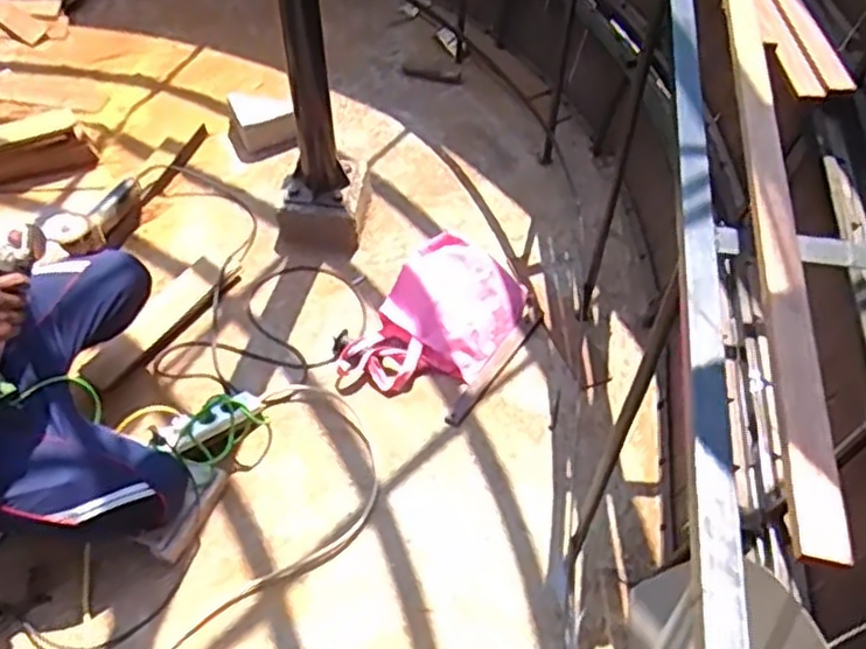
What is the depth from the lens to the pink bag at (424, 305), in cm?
169.2
